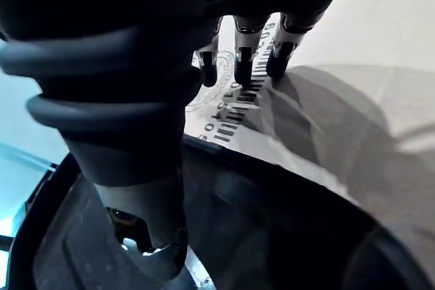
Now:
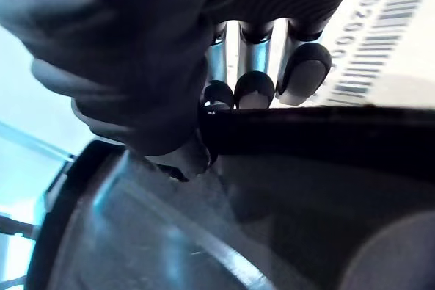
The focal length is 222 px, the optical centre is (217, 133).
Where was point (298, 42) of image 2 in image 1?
on the gripper
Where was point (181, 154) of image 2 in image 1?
on the gripper
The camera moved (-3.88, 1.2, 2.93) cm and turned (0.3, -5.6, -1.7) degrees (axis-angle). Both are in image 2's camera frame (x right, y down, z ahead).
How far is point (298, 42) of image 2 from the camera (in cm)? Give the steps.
In image 1: it moves with the camera, so can't triangulate
Depth: about 9.2 cm
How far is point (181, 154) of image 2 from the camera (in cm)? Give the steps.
In image 1: it moves with the camera, so can't triangulate
Depth: about 8.7 cm
